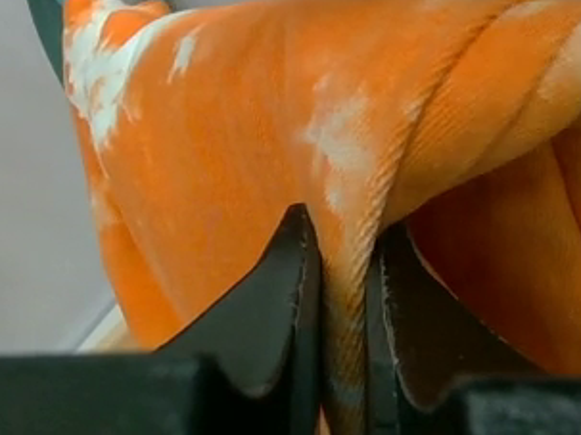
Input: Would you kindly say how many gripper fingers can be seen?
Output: Two gripper fingers can be seen.
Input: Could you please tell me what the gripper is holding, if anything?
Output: The gripper is holding a piece of orange fabric with whitish patches.
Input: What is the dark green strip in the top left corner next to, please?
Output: Next to the orange fabric
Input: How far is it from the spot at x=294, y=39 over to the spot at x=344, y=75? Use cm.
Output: 3 centimeters
